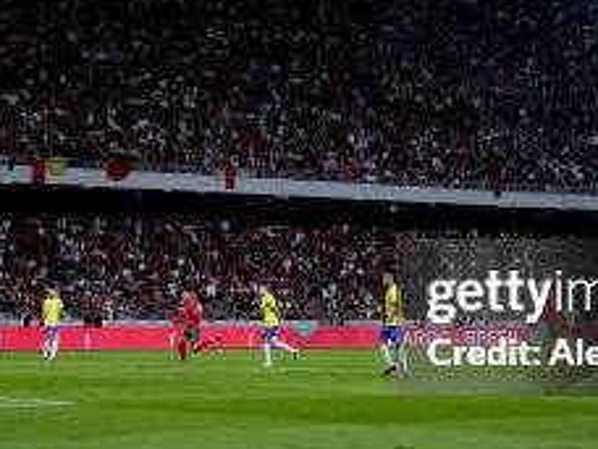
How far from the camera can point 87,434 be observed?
19.2 m

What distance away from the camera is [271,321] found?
134 ft

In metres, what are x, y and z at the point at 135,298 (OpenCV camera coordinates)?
(-6.15, 2.75, 59.83)

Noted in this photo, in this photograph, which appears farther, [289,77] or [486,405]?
[289,77]

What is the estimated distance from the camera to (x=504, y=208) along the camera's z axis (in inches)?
2698

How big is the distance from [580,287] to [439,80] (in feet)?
90.3

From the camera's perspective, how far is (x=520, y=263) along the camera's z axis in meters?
70.6

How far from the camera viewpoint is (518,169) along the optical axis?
69471 mm

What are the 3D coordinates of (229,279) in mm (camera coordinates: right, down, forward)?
(-2750, 2167, 63090)

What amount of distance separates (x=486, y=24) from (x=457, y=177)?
37.6ft

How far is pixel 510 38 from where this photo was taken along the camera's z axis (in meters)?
76.0

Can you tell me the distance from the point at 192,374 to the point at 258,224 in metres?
31.2

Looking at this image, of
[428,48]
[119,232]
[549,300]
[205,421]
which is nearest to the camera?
[205,421]

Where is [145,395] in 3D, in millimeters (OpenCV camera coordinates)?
(-2646, 2931, 27583)

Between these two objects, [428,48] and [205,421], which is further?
[428,48]

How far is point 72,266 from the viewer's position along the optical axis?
60.3 metres

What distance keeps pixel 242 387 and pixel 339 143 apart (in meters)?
37.3

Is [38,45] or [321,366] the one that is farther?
[38,45]

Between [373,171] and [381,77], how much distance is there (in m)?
6.48

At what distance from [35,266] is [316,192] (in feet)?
39.2

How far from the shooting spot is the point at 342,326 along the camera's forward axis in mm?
60964

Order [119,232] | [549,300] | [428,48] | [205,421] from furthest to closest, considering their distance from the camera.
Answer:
[428,48], [119,232], [549,300], [205,421]

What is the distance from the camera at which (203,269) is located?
2483 inches
